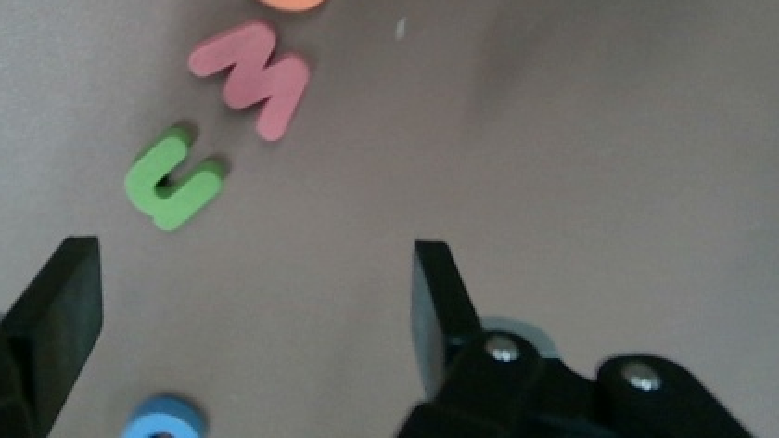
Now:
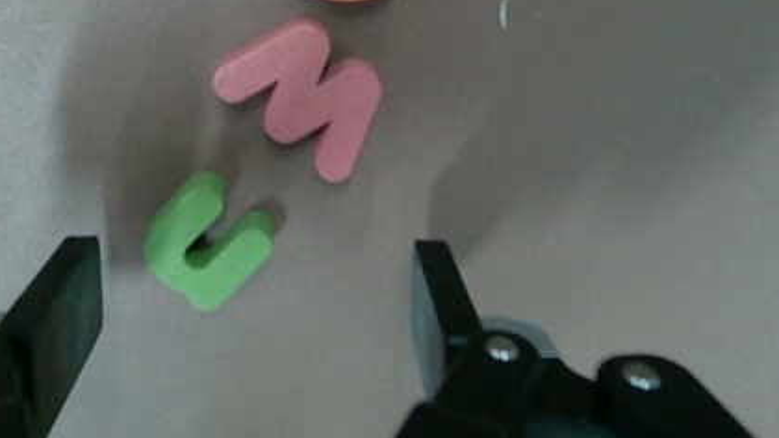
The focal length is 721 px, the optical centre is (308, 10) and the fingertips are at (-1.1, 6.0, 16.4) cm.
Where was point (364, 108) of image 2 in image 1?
[296, 88]
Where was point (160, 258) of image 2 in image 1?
[135, 188]
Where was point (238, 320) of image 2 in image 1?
[190, 239]
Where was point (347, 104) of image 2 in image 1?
[284, 85]
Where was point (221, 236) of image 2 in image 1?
[183, 175]
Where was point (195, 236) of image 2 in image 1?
[163, 174]
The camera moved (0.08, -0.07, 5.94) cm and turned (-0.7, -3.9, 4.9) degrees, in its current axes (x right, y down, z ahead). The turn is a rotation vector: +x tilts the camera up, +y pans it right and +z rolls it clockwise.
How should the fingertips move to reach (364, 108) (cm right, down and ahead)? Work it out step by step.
Match in image 1: (296, 88)
Lens distortion: small
Without the rotation = (296, 88) rotated by (0.7, 3.9, -4.9) degrees = (351, 78)
Shift in y = 78 - 108 = -30 px
Pixels from centre = 78 - 10 = 68 px
Depth = (focal length · move down - pixels from centre · move ahead) / shift = (721 · (-0.07) - 68 · 5.94) / (-30) = (-50.47 - 403.92) / (-30) = -454.39 / (-30) = 15.1 cm
Right of the camera = (x - centre x) · depth / focal length = (364 - 308) · 15.1 / 721 = 1.2 cm
Down from the camera = (y - centre y) · depth / focal length = (108 - 10) · 15.1 / 721 = 2.1 cm
Offset = (right, down, depth) - fingertips = (1.2, 2.1, 15.1) - (-1.1, 6.0, 16.4) = (2.3, -3.9, -1.3) cm
Between the fingers? no
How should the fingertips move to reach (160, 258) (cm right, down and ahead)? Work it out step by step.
Match in image 1: (135, 188)
Lens distortion: small
Without the rotation = (135, 188) rotated by (0.7, 3.9, -4.9) degrees = (202, 188)
Shift in y = 188 - 258 = -70 px
Pixels from centre = 188 - 10 = 178 px
Depth = (focal length · move down - pixels from centre · move ahead) / shift = (721 · (-0.07) - 178 · 5.94) / (-70) = (-50.47 - 1057.32) / (-70) = -1107.79 / (-70) = 15.8 cm
Right of the camera = (x - centre x) · depth / focal length = (160 - 308) · 15.8 / 721 = -3.2 cm
Down from the camera = (y - centre y) · depth / focal length = (258 - 10) · 15.8 / 721 = 5.4 cm
Offset = (right, down, depth) - fingertips = (-3.2, 5.4, 15.8) - (-1.1, 6.0, 16.4) = (-2.1, -0.6, -0.6) cm
Between the fingers? maybe
